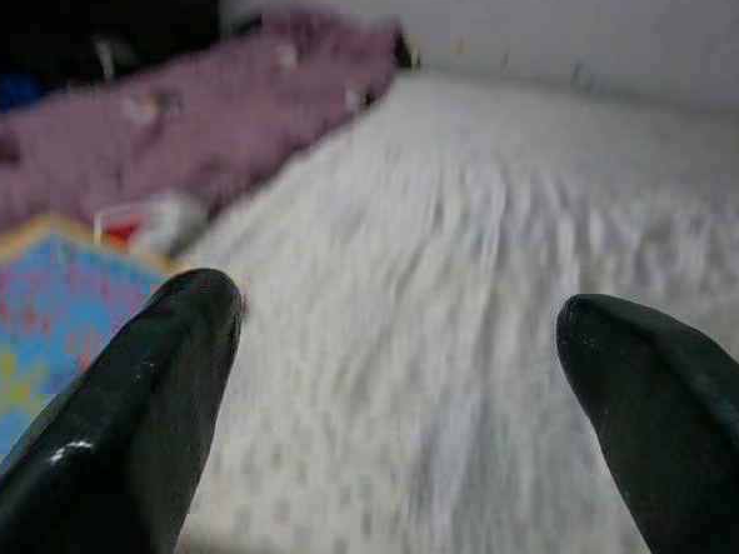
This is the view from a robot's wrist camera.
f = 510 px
Of point (278, 234) and point (428, 114), which sits deeper in the scene? point (428, 114)
Looking at this photo, what's the depth of point (602, 258)? A rough figure will do. 48 cm
How far off is point (729, 268) from whoever took this picture? A rough figure will do. 49 cm
Okay, point (121, 234) versus point (129, 385): which one's closer to the camera? point (129, 385)
